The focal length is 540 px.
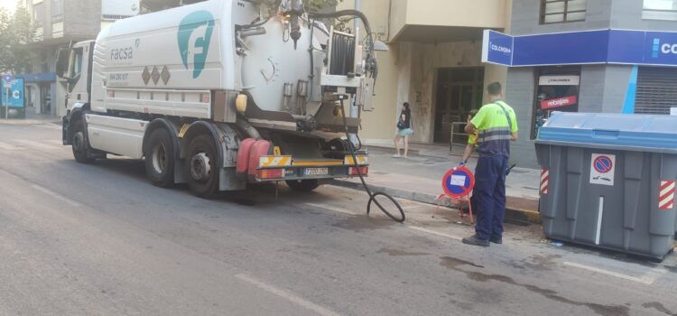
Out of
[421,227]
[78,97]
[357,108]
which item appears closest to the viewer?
[421,227]

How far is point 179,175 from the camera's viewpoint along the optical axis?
9.04 m

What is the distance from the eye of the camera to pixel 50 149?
597 inches

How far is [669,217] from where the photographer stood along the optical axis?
570 cm

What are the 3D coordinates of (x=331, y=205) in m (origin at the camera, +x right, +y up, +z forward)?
(-0.11, -0.75, 8.59)

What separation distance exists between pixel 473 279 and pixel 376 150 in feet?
41.4

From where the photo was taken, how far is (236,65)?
26.4ft

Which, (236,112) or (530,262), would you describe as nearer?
(530,262)

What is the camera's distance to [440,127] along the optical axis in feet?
62.1

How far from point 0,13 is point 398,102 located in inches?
1205

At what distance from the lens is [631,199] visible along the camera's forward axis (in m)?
5.87

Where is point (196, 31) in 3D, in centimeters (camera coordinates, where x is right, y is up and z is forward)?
(-223, 199, 846)

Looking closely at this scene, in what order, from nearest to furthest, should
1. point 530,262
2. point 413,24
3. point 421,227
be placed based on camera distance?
point 530,262 < point 421,227 < point 413,24

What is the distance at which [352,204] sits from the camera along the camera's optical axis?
8.76m

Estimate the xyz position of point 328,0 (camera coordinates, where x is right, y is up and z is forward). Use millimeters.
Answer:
(-249, 3779, 12969)

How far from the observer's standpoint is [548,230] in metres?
6.57

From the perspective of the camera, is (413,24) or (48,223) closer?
(48,223)

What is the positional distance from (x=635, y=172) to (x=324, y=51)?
4806 millimetres

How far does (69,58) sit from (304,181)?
713cm

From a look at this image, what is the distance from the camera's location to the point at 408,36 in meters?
17.1

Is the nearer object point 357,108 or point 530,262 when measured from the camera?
point 530,262

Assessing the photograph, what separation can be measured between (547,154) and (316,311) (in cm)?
388

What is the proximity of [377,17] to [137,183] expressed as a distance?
34.8 feet
